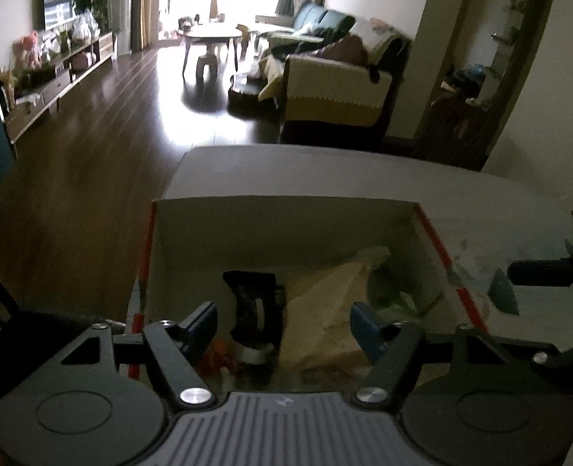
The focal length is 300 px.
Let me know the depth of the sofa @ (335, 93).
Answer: 5.8 feet
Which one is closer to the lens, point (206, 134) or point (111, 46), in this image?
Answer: Point (206, 134)
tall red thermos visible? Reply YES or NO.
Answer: NO
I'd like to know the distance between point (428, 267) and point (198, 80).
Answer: 10.1 feet
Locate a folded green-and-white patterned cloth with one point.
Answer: The camera can't see the folded green-and-white patterned cloth from here.
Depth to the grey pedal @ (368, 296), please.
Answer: I don't see the grey pedal anywhere in the frame.
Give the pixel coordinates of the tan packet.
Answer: (327, 309)
